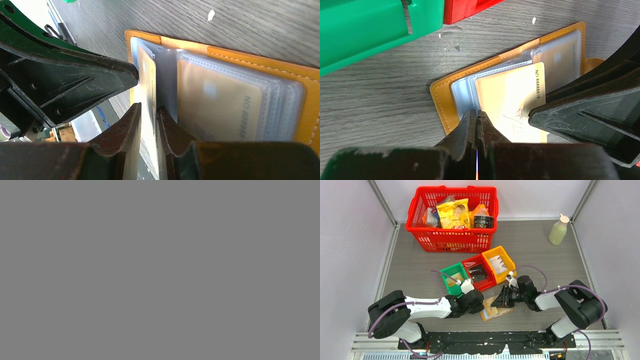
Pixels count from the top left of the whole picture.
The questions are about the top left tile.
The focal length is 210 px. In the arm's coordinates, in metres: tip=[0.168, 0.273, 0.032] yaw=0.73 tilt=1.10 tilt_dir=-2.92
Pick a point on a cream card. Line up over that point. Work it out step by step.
Cream card: pixel (148, 84)
Spot straight below the gripper: (152, 106)
Error right in the picture: about -0.006 m
Error up in the picture: about 0.016 m
Picture right, in the arm's axes = (cos(yaw), sin(yaw)) = (cos(0.73), sin(0.73)) = (0.745, 0.667)
Picture up, in the arm's axes = (-sin(yaw), cos(yaw)) = (-0.667, 0.745)
Move = error right * picture right + error up * picture up = -0.006 * (0.745, 0.667) + 0.016 * (-0.667, 0.745) = (-0.015, 0.008) m
Target = tip + move = (0.168, 0.273) + (-0.015, 0.008) = (0.153, 0.281) m
Distance to move = sqrt((-0.015)^2 + 0.008^2) = 0.017 m
Lined up already (within 0.02 m)? 0.017 < 0.02, so yes
